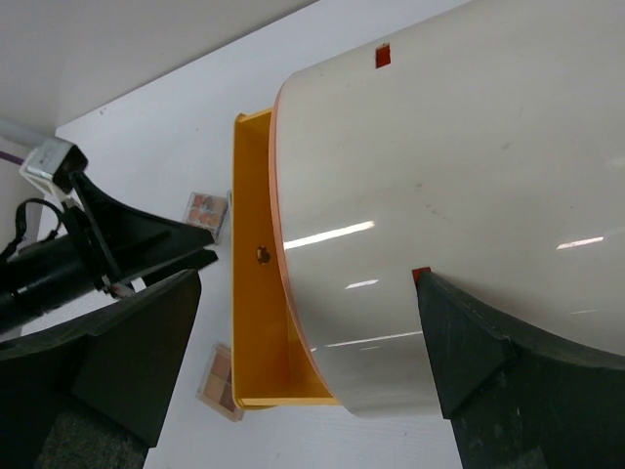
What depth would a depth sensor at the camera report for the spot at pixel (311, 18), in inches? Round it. The camera is 21 inches from the spot at pixel (311, 18).
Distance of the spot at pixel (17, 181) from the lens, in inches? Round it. 31 inches from the camera.
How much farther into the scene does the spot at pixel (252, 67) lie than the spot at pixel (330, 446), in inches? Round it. by 7 inches
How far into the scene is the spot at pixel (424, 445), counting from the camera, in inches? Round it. I'd say 14 inches.
